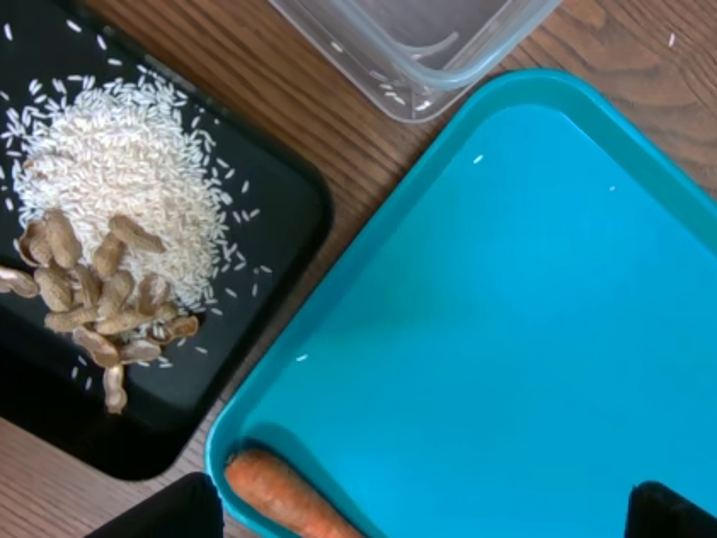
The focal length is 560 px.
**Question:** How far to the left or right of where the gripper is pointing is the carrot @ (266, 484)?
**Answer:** 3.3 inches left

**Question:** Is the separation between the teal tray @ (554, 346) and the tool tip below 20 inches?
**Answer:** yes

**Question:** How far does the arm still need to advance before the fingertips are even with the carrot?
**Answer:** 6.0 inches

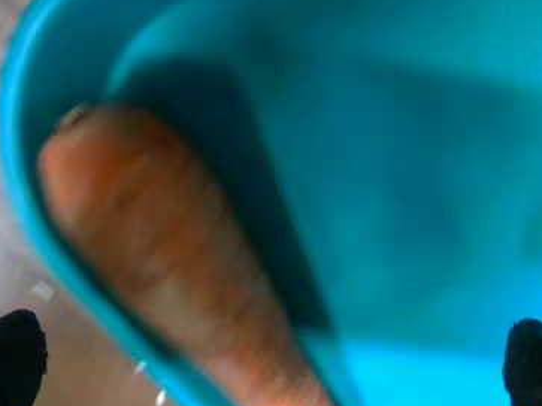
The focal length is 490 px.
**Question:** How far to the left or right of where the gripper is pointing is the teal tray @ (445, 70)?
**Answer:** 1.3 inches right

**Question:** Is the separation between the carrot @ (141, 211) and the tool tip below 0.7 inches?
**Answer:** no

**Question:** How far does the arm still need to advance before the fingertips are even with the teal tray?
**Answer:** 0.9 inches

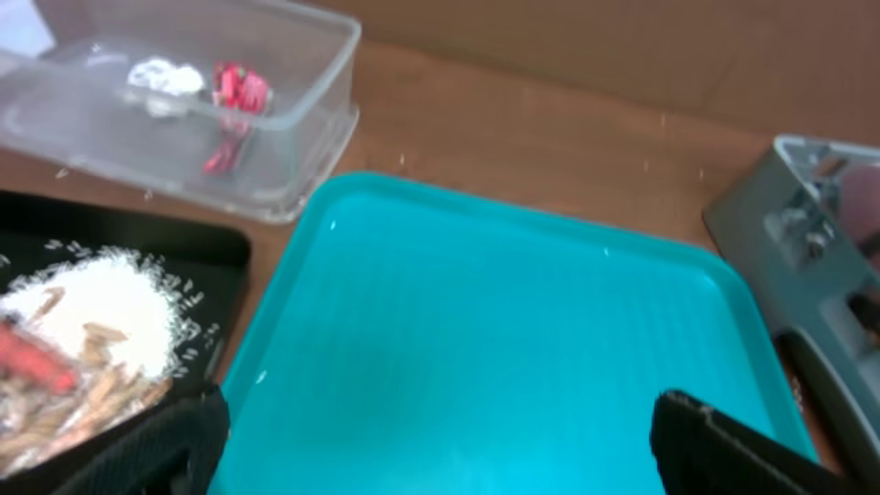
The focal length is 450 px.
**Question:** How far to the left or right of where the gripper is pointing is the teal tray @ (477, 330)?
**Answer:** 1.1 inches right

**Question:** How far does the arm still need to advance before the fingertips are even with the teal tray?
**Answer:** 8.4 inches

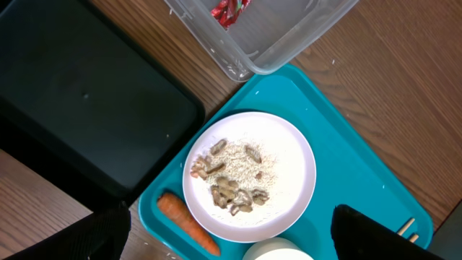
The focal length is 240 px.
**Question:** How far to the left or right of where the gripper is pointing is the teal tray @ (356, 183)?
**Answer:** 7.8 inches right

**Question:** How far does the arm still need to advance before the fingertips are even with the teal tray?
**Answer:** 8.8 inches

